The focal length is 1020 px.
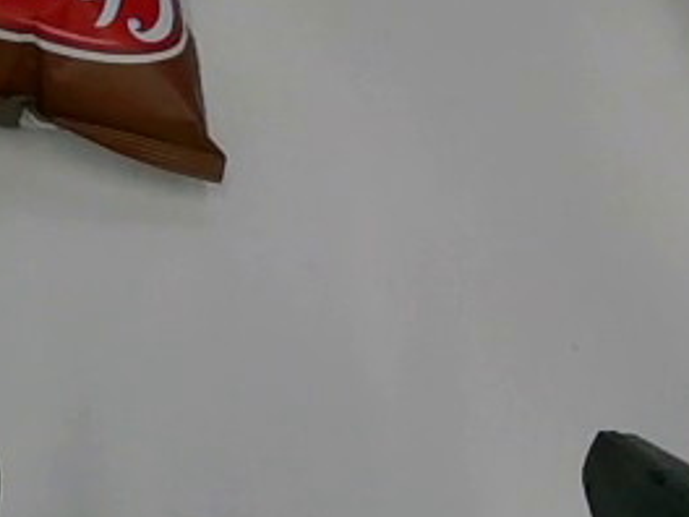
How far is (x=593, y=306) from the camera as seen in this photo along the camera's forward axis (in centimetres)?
48.3

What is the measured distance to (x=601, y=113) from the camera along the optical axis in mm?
540

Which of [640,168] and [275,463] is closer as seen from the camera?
[275,463]

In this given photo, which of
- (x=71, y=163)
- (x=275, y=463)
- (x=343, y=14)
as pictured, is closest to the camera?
(x=275, y=463)

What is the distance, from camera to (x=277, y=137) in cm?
48.4

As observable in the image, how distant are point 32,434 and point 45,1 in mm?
171

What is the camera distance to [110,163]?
0.456 metres

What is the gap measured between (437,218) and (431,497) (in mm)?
135

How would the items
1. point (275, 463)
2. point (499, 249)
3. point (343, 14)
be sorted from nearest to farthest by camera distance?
point (275, 463), point (499, 249), point (343, 14)

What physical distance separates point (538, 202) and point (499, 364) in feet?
0.302

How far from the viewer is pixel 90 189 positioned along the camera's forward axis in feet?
1.467

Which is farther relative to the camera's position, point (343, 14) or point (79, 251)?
point (343, 14)

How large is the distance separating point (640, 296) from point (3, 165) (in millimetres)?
301

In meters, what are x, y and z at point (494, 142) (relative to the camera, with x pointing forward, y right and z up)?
(0.515, 0.074, 0.057)

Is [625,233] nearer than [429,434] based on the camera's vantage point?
No

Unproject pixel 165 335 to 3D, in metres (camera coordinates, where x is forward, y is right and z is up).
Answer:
(0.424, -0.075, -0.032)

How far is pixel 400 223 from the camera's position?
478 mm

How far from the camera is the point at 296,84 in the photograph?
50.1cm

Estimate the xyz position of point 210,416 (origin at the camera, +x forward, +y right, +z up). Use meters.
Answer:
(0.412, -0.055, -0.065)

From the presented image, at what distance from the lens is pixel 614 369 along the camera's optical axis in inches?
18.51

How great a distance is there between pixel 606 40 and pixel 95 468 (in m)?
0.358

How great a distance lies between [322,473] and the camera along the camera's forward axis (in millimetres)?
412

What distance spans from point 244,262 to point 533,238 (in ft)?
0.467
